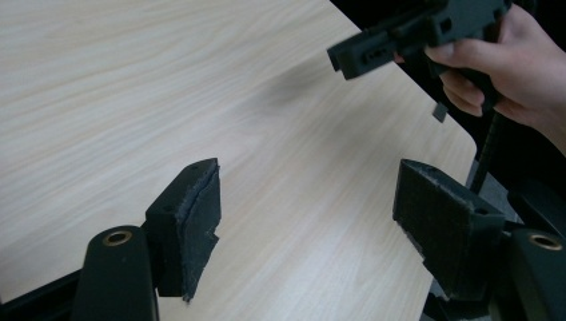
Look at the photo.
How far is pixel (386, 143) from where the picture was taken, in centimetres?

It's roughly 37.3 cm from the lens.

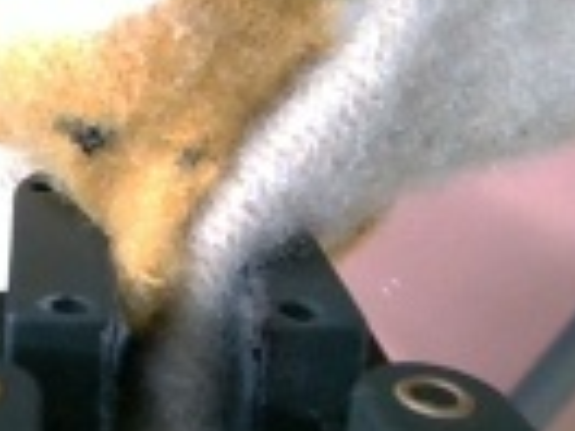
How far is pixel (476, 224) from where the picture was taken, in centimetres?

It's roughly 33.2 cm from the lens.

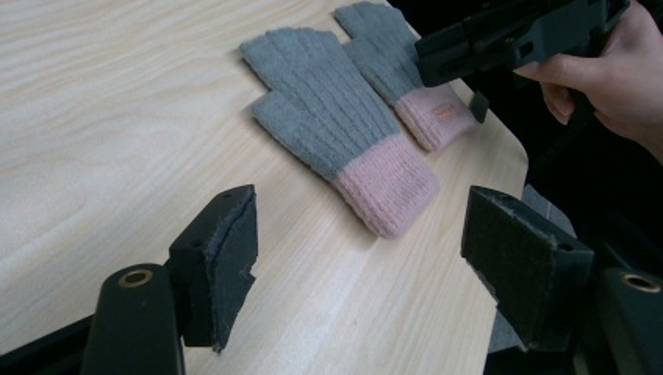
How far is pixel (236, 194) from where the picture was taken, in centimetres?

It's roughly 9.4 cm from the lens.

